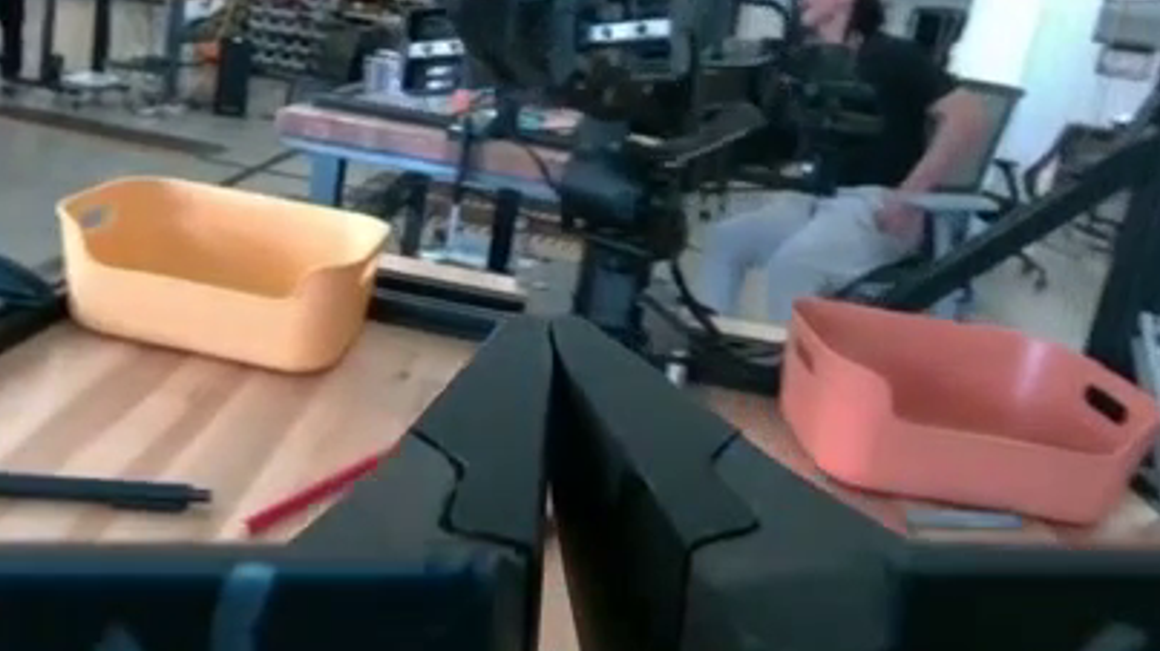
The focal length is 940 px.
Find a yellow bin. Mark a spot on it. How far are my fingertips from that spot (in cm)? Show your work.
Where the fingertips would meet: pixel (561, 364), depth ≈ 11.0 cm
Yellow bin: pixel (185, 298), depth ≈ 58.2 cm
Ahead = object depth - fingertip depth = 58.2 - 11.0 = 47.2 cm
Right of the fingertips ≈ -19.1 cm
Down from the fingertips ≈ 4.2 cm
Distance = √(ahead² + right² + down²) = √(47.2² + (-19.1)² + 4.2²) = 51.1 cm
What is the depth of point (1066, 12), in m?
3.96
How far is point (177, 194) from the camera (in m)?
0.70
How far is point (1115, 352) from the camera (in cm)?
65.1
